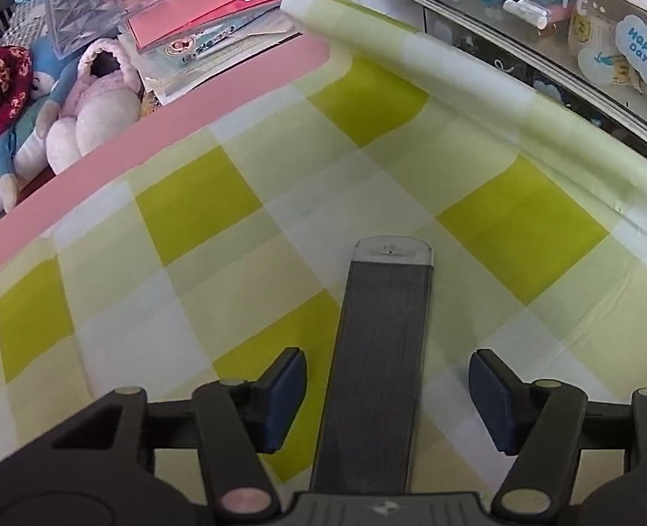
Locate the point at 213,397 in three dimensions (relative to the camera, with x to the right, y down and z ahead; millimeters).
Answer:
(-23, 27, 92)

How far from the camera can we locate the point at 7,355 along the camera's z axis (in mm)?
210

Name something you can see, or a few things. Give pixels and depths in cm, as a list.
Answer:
- flat dark case (381, 348): 15.4 cm

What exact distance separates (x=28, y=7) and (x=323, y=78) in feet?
8.419

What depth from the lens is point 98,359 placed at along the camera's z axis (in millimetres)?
196

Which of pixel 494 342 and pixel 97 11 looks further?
pixel 97 11

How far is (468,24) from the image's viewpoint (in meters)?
0.194

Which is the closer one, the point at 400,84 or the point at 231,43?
the point at 400,84

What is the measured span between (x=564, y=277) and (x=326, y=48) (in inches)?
8.03

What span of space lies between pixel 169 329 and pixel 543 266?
0.517 feet

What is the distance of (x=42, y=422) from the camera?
0.186 m

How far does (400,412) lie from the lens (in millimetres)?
140

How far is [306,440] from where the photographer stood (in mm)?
155

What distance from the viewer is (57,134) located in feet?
1.752

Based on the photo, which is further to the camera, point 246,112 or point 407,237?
point 246,112

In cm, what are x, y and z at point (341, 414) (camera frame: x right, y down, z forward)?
(0.5, 4.7, 14.3)

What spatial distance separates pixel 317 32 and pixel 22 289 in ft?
0.692

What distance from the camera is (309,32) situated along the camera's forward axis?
0.731 feet
